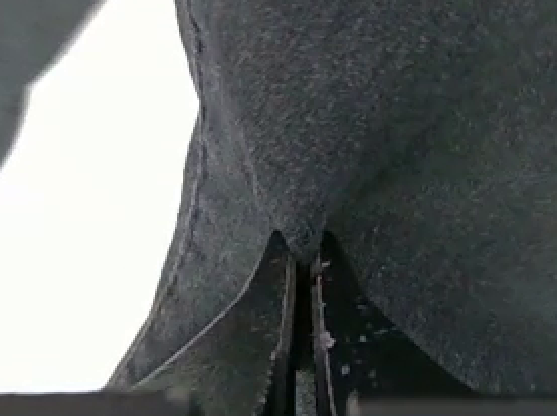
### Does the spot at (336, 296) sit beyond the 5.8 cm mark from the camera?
yes

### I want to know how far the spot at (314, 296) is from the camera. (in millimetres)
112 mm

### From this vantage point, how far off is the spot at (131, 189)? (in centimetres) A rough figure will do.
22 cm

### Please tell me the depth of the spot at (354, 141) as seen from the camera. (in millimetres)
173 mm

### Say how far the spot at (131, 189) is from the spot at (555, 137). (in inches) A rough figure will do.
4 in

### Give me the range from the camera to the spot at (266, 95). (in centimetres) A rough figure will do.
17 cm

